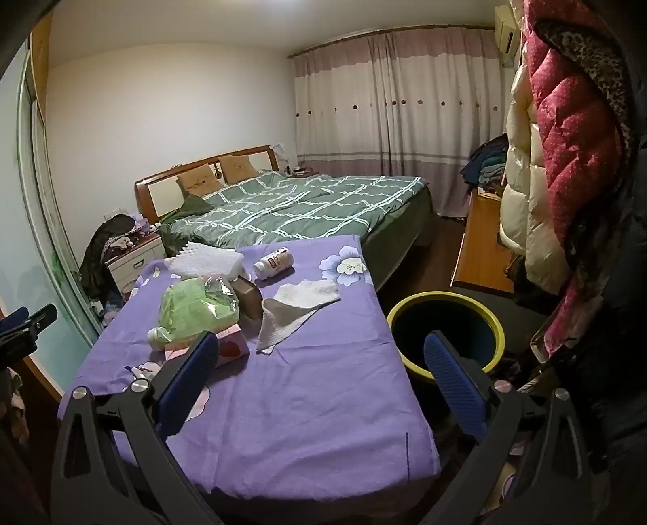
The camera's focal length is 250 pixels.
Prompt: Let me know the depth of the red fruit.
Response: I'd need a view that shows the red fruit, and this one doesn't.

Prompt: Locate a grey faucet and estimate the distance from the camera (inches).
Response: I can't see the grey faucet here.

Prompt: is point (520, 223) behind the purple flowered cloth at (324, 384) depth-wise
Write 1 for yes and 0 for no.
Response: 1

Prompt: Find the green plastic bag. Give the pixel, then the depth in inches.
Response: (190, 307), 13.0 inches

